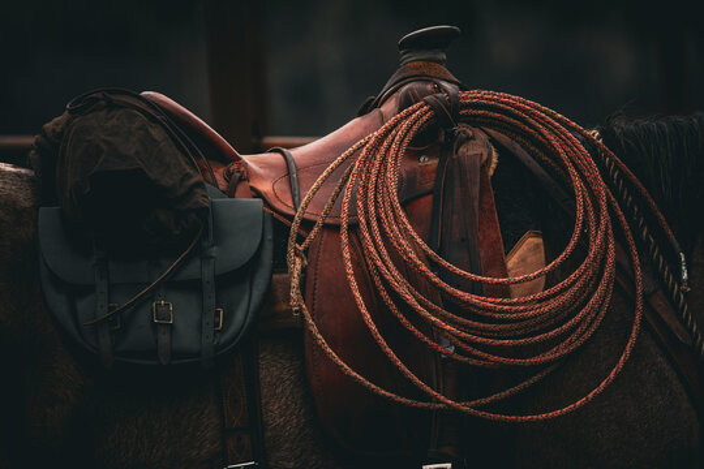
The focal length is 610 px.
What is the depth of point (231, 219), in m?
0.801
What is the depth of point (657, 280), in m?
0.892
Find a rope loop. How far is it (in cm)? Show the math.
Position in the image: (479, 314)
Endpoints: (314, 186), (638, 325)
Size in pixels = √((638 − 314)² + (325 − 186)²) = 353 px
Real size ≈ 46.2 cm
Distance = focal length × real size ÷ size in pixels = 610 × 46.2 ÷ 353 = 79.8 cm
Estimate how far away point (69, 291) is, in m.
0.768
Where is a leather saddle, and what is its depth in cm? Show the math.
Position in the image: (327, 265)
Endpoints: (390, 456), (402, 42)
Size in pixels = √((402 − 390)² + (456 − 42)²) = 414 px
Real size ≈ 56.7 cm
Distance = focal length × real size ÷ size in pixels = 610 × 56.7 ÷ 414 = 83.5 cm
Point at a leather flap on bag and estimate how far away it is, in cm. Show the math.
Position in the image: (132, 271)
Endpoints: (43, 258), (262, 232)
Size in pixels = √((262 − 43)² + (258 − 232)²) = 221 px
Real size ≈ 28.2 cm
Distance = focal length × real size ÷ size in pixels = 610 × 28.2 ÷ 221 = 77.8 cm
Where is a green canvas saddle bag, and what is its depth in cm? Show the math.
Position in the image: (161, 288)
Endpoints: (46, 301), (270, 275)
Size in pixels = √((270 − 46)² + (301 − 275)²) = 226 px
Real size ≈ 28.4 cm
Distance = focal length × real size ÷ size in pixels = 610 × 28.4 ÷ 226 = 76.7 cm
